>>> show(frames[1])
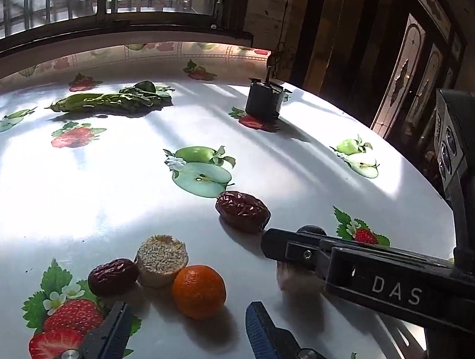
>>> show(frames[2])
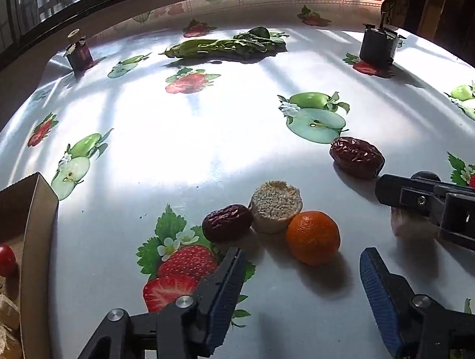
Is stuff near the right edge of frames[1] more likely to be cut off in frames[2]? yes
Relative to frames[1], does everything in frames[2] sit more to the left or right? right
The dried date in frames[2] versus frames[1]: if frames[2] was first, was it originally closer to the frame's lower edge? no
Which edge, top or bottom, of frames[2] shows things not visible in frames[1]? bottom
